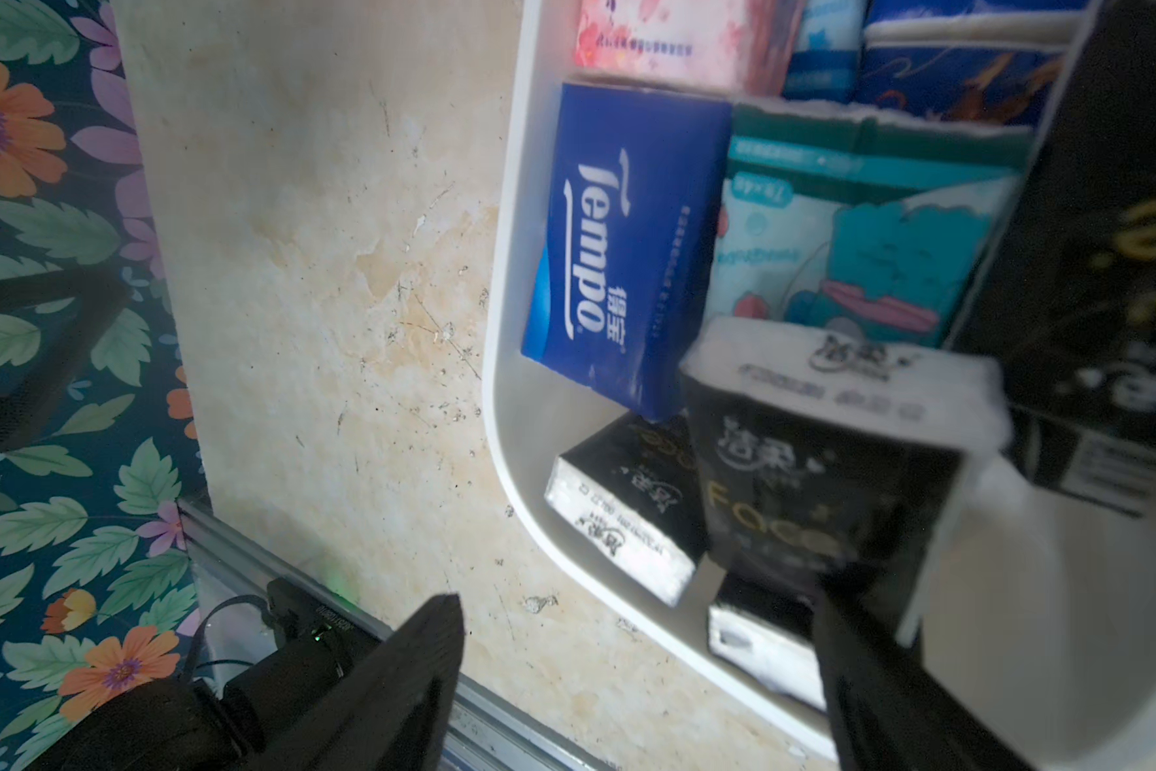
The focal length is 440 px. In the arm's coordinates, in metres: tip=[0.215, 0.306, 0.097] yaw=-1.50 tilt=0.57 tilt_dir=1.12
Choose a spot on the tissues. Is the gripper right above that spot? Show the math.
Tissues: pixel (861, 257)
Where the gripper would land: (665, 563)
Error right in the picture ≈ 0.038 m
Error up in the picture ≈ 0.071 m
Picture right, in the arm's axes = (cos(yaw), sin(yaw)) = (cos(-1.50), sin(-1.50)) = (0.071, -0.997)
Picture up, in the arm's axes = (-sin(yaw), cos(yaw)) = (0.997, 0.071)
Move = error right × picture right + error up × picture up = 0.038 × (0.071, -0.997) + 0.071 × (0.997, 0.071) = (0.073, -0.033) m
New position = tip + move = (0.215, 0.306) + (0.073, -0.033) = (0.288, 0.273) m
Length of the move = √(0.073² + (-0.033)²) = 0.080 m
Lined up (within 0.02 m)? 0.080 ≥ 0.02, so no
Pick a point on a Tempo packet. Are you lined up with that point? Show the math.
Tempo packet: pixel (622, 243)
Where the gripper would land: (665, 563)
Error right in the picture ≈ -0.015 m
Error up in the picture ≈ 0.075 m
Picture right, in the arm's axes = (cos(yaw), sin(yaw)) = (cos(-1.50), sin(-1.50)) = (0.071, -0.997)
Picture up, in the arm's axes = (-sin(yaw), cos(yaw)) = (0.997, 0.071)
Move = error right × picture right + error up × picture up = -0.015 × (0.071, -0.997) + 0.075 × (0.997, 0.071) = (0.074, 0.020) m
New position = tip + move = (0.215, 0.306) + (0.074, 0.020) = (0.289, 0.326) m
Length of the move = √(0.074² + 0.020²) = 0.077 m
Lined up (within 0.02 m)? 0.077 ≥ 0.02, so no
